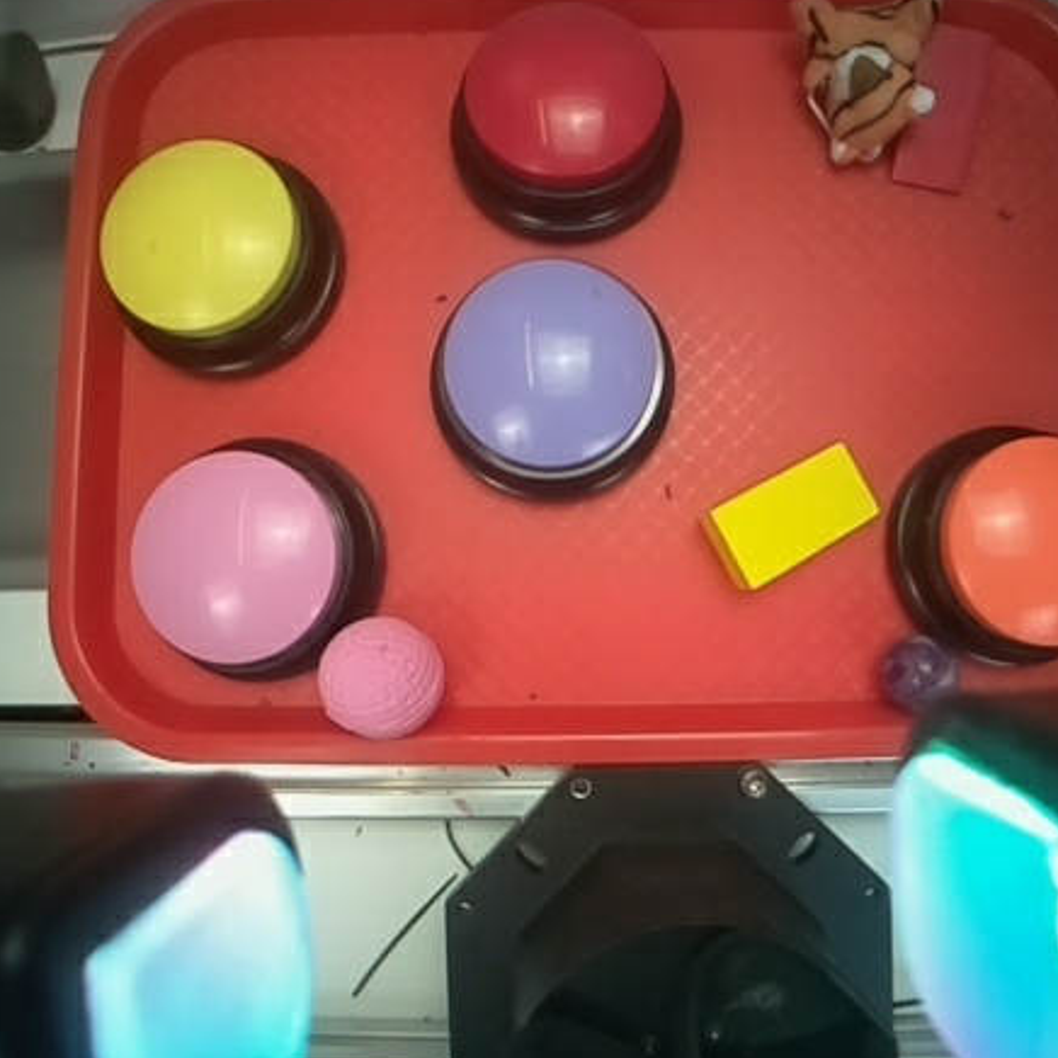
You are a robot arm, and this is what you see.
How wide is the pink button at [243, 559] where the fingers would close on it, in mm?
I'd say 70mm.

